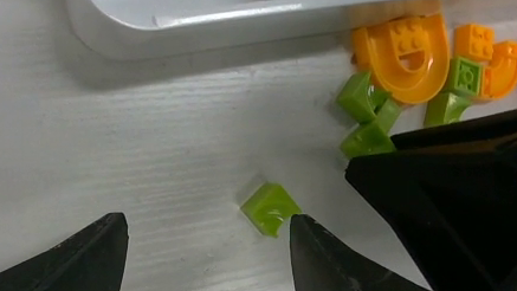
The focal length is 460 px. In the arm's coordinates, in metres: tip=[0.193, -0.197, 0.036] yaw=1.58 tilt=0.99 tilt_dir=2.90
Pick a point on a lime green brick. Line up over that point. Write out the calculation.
Lime green brick: pixel (369, 140)
Where the gripper would land: (185, 219)
Error right in the picture ≈ 0.081 m
Error up in the picture ≈ 0.033 m
Picture right, in the arm's axes = (cos(yaw), sin(yaw)) = (cos(1.58), sin(1.58)) = (-0.009, 1.000)
Picture up, in the arm's axes = (-sin(yaw), cos(yaw)) = (-1.000, -0.009)
Move = error right × picture right + error up × picture up = 0.081 × (-0.009, 1.000) + 0.033 × (-1.000, -0.009) = (-0.034, 0.081) m
Goal = tip + move = (0.193, -0.197) + (-0.034, 0.081) = (0.159, -0.116) m
Length of the move = √((-0.034)² + 0.081²) = 0.088 m
Lined up to begin with (within 0.02 m)? 0.088 ≥ 0.02, so no
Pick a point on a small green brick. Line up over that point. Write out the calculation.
Small green brick: pixel (270, 207)
Where the gripper would land: (185, 219)
Error right in the picture ≈ 0.032 m
Error up in the picture ≈ 0.004 m
Picture right, in the arm's axes = (cos(yaw), sin(yaw)) = (cos(1.58), sin(1.58)) = (-0.009, 1.000)
Picture up, in the arm's axes = (-sin(yaw), cos(yaw)) = (-1.000, -0.009)
Move = error right × picture right + error up × picture up = 0.032 × (-0.009, 1.000) + 0.004 × (-1.000, -0.009) = (-0.004, 0.032) m
Goal = tip + move = (0.193, -0.197) + (-0.004, 0.032) = (0.189, -0.165) m
Length of the move = √((-0.004)² + 0.032²) = 0.032 m
Lined up to begin with (within 0.02 m)? 0.032 ≥ 0.02, so no
